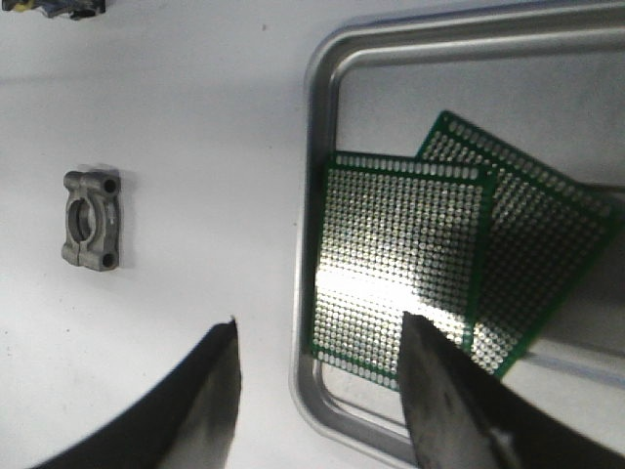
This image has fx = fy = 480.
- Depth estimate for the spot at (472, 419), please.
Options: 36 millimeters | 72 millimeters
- 72 millimeters
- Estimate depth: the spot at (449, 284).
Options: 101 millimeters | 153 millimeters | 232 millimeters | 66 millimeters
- 153 millimeters
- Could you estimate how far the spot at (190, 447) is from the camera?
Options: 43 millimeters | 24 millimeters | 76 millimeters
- 76 millimeters
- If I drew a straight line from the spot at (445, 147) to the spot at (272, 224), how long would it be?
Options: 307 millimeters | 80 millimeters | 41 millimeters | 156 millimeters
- 80 millimeters
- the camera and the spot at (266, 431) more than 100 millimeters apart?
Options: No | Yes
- Yes
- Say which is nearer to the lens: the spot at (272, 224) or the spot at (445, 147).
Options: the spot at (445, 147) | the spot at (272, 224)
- the spot at (445, 147)
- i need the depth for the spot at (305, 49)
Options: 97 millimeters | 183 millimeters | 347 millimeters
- 183 millimeters
